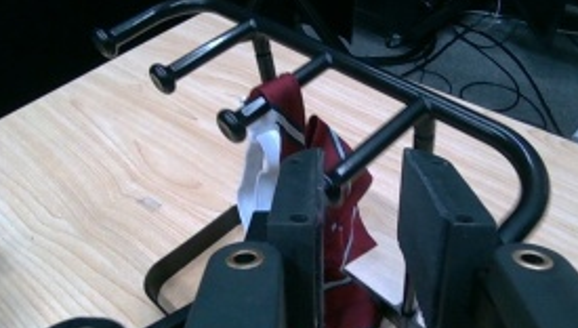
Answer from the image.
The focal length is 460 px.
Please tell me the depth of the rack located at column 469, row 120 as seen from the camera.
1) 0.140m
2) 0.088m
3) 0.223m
1) 0.140m
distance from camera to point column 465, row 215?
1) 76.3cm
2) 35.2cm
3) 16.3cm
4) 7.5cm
4) 7.5cm
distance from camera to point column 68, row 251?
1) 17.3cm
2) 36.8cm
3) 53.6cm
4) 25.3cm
2) 36.8cm
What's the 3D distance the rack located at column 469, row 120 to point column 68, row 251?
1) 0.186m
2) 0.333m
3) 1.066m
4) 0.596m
2) 0.333m
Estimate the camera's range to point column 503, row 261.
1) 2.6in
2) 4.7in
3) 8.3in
1) 2.6in
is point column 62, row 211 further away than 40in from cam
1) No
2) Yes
1) No
